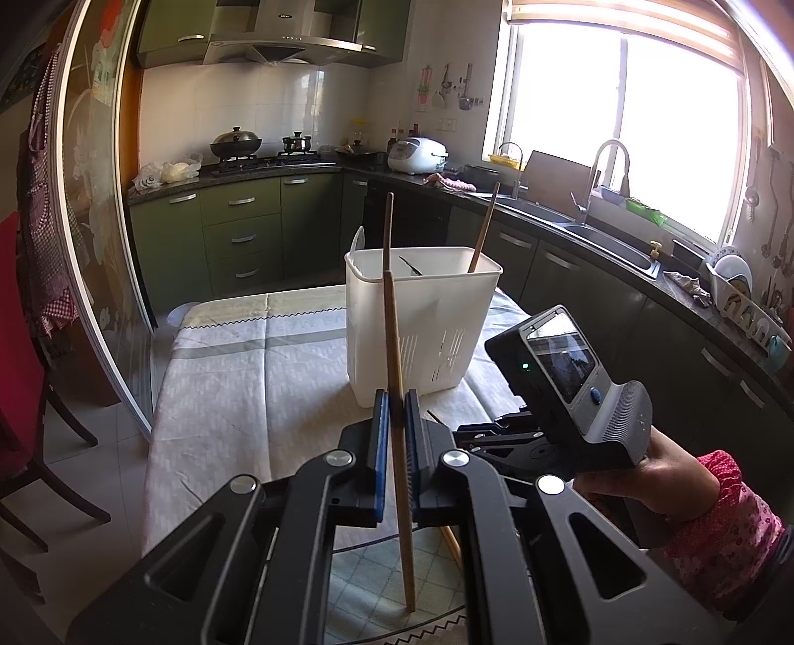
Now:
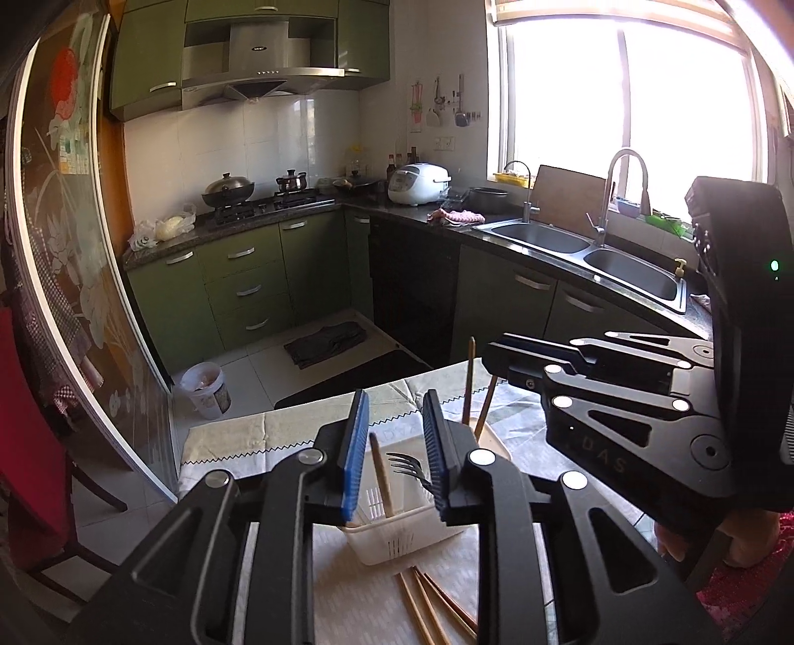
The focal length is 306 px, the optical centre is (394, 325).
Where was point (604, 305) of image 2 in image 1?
[580, 264]
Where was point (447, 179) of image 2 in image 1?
[444, 154]
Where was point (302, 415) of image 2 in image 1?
[303, 295]
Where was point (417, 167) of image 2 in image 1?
[418, 140]
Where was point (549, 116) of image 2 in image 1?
[547, 109]
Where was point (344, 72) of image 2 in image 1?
[361, 48]
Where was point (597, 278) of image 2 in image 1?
[577, 241]
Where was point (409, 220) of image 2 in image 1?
[406, 183]
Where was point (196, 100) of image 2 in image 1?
[218, 57]
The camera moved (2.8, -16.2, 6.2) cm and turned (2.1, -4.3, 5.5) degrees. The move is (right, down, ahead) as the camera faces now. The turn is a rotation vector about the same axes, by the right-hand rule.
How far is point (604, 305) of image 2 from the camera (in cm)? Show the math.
In image 1: (580, 264)
Lens distortion: too large to triangulate
Depth by eye ≈ 69.6 cm
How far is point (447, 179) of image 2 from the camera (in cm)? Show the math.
In image 1: (444, 154)
Lens distortion: too large to triangulate
Depth by eye ≈ 148.9 cm
